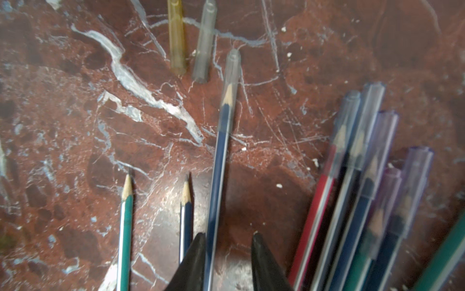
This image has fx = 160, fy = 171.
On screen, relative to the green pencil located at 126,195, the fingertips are lower.
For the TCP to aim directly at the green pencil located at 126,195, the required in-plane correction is 6.8cm left and 1.2cm up.
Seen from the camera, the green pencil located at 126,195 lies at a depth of 10.9cm.
